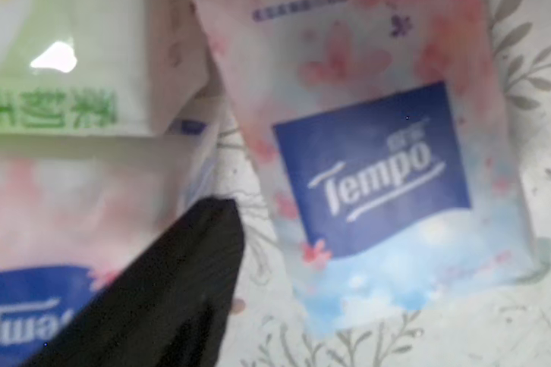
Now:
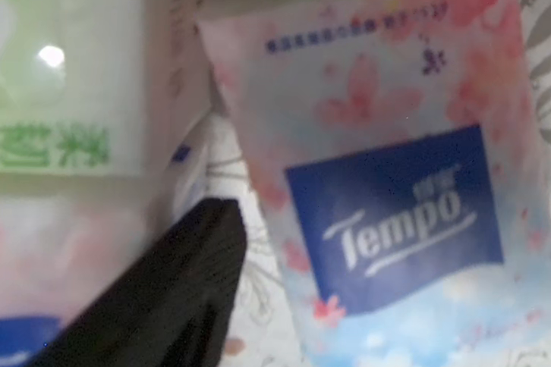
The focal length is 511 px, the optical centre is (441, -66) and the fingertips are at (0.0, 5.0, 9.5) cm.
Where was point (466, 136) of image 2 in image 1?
[432, 92]
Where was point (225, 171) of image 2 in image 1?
[226, 141]
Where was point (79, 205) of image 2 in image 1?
[110, 167]
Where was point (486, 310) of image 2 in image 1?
[458, 251]
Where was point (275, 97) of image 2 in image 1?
[262, 60]
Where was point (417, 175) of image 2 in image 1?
[390, 128]
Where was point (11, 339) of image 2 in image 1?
[45, 285]
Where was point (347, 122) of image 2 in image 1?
[327, 81]
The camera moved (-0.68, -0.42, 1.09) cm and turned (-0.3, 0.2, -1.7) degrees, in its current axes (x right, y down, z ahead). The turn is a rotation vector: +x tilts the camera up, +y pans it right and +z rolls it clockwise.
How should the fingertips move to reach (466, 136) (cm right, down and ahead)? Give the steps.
In image 1: (432, 92)
Lens distortion: small
With the camera's turn undone = (432, 92) rotated by (0.3, -0.2, 1.7) degrees = (426, 89)
Shift in y = 89 − 136 = -47 px
Pixels from centre = 89 − (-66) = 155 px
Depth = (focal length × move down − pixels from centre × move ahead) / shift = (511 × (-0.42) − 155 × 1.09) / (-47) = (-214.62 − 168.95) / (-47) = -383.57 / (-47) = 8.2 cm
Right of the camera ≈ 0.4 cm
Down from the camera ≈ 3.0 cm
From the fingertips = (right, down, depth) − fingertips = (0.4, 3.0, 8.2) − (0.0, 5.0, 9.5) = (0.4, -2.0, -1.3) cm
Between the fingers? no
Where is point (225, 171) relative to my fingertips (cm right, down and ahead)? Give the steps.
In image 1: (226, 141)
Lens distortion: small
With the camera's turn undone = (226, 141) rotated by (0.3, -0.2, 1.7) degrees = (218, 132)
Shift in y = 132 − 171 = -39 px
Pixels from centre = 132 − (-66) = 198 px
Depth = (focal length × move down − pixels from centre × move ahead) / shift = (511 × (-0.42) − 198 × 1.09) / (-39) = (-214.62 − 215.82) / (-39) = -430.44 / (-39) = 11.0 cm
Right of the camera ≈ -4.7 cm
Down from the camera ≈ 4.8 cm
From the fingertips = (right, down, depth) − fingertips = (-4.7, 4.8, 11.0) − (0.0, 5.0, 9.5) = (-4.7, -0.2, 1.5) cm
Between the fingers? no
